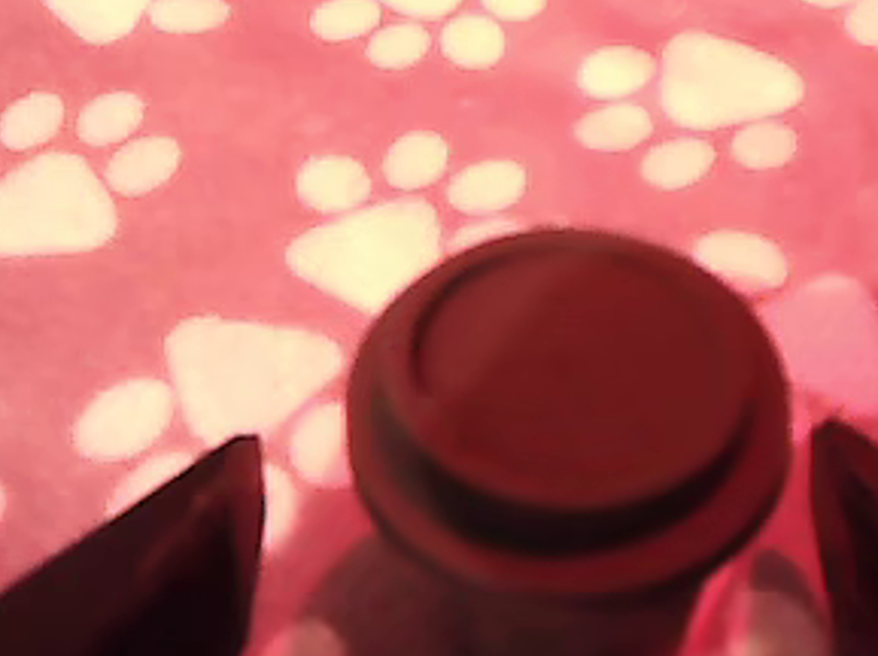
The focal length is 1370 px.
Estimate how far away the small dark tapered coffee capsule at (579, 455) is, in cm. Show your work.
Real span ~ 3.2 cm
Opposite edges: (425, 565), (759, 328)
Apparent span = sqrt((759 - 425)**2 + (565 - 328)**2) = 410 px
Distance = focal length * real span / apparent span = 1370 * 3.2 / 410 = 10.7 cm
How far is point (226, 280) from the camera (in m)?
0.171
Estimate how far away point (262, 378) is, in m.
0.160
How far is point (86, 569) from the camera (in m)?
0.100
